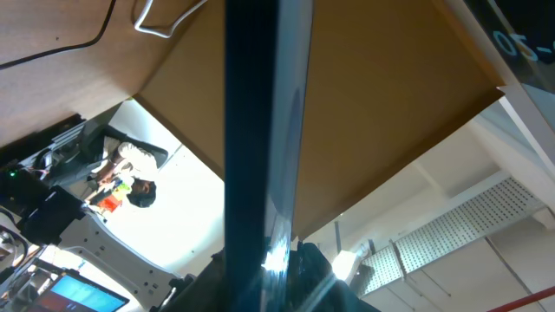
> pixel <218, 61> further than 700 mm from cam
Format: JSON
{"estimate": true}
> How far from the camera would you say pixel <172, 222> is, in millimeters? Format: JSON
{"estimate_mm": 2990}
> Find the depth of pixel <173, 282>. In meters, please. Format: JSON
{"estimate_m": 0.455}
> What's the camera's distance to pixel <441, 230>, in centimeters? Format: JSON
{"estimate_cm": 314.0}
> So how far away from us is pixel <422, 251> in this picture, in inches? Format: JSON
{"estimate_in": 124.0}
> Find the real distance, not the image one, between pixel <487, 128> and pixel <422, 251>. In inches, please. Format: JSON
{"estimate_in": 57.9}
